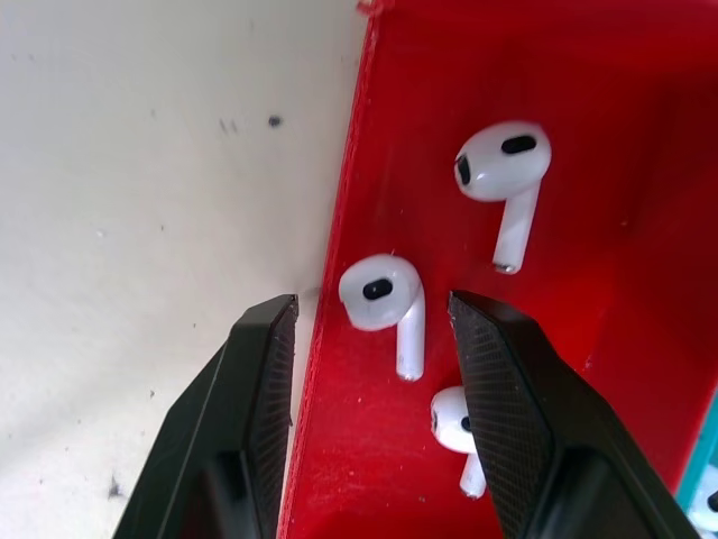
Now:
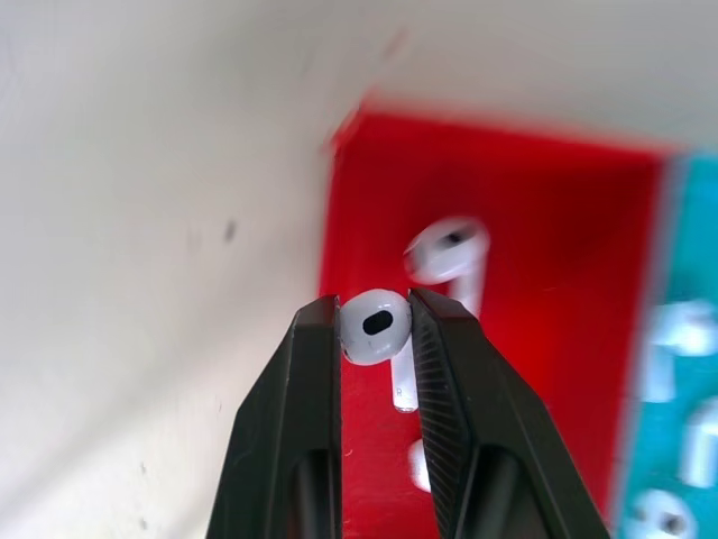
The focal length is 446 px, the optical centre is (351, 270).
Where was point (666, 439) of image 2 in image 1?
out of view
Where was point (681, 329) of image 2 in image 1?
out of view
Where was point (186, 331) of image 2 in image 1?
[194, 247]
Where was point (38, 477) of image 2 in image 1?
[18, 397]
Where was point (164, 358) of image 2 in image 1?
[166, 276]
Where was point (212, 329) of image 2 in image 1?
[225, 247]
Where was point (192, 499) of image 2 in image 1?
hidden
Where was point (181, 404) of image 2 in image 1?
[183, 331]
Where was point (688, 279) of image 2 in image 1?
out of view
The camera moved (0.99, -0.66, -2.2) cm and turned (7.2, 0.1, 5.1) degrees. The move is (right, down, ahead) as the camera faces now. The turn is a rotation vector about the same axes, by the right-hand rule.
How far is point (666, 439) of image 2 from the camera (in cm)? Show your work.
Same point in image 1: out of view, so can't triangulate
Estimated depth: about 14.1 cm
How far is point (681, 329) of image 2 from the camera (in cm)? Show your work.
Same point in image 1: out of view, so can't triangulate
Estimated depth: about 13.2 cm
